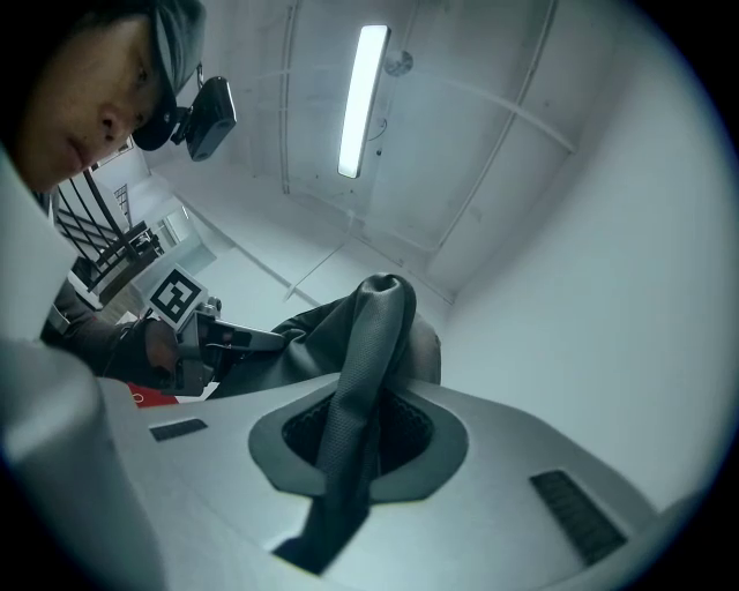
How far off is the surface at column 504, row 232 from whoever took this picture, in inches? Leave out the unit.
48.9
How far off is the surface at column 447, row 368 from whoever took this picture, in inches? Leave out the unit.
41.2
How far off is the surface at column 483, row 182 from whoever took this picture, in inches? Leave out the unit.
42.8
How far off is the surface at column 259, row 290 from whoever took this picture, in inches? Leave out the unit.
56.3
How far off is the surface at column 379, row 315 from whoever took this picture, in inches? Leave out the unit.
3.8
